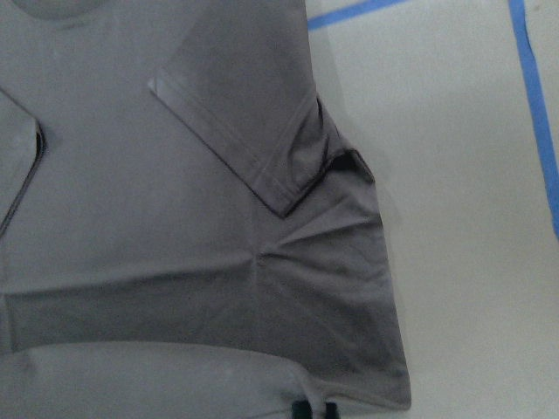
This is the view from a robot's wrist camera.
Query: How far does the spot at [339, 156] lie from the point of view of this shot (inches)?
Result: roughly 12.6 in
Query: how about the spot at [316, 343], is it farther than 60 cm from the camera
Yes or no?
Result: no
